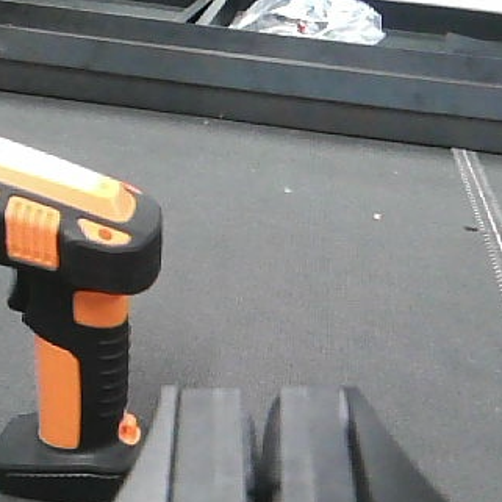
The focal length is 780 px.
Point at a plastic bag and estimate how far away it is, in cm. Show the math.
Location: (299, 10)
Edges: (253, 4), (380, 18)
Span in the image = sqrt((380 - 253)^2 + (18 - 4)^2) = 128 px
Real span: about 27.5 cm
Distance from the camera = focal length * real span / span in the image = 780 * 27.5 / 128 = 167.6 cm
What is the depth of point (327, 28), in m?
1.546
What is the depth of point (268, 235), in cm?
67.8
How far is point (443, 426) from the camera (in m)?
0.480
